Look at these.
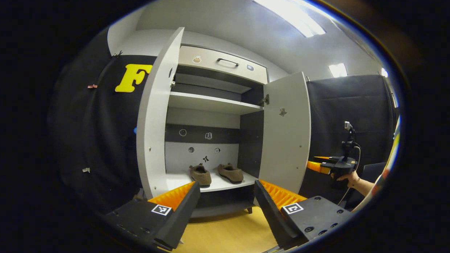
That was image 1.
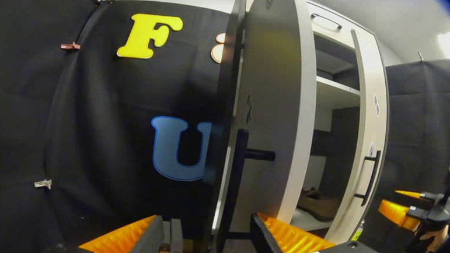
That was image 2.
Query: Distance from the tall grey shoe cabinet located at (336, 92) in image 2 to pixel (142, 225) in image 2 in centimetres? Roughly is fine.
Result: 62
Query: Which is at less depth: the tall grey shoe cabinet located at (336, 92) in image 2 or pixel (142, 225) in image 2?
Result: pixel (142, 225) in image 2
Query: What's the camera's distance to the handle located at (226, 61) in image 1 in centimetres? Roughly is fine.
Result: 52
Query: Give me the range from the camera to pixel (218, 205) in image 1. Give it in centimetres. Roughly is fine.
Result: 53
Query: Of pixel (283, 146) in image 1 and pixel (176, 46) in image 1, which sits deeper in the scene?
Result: pixel (283, 146) in image 1
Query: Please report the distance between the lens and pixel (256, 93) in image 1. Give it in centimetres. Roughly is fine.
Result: 68
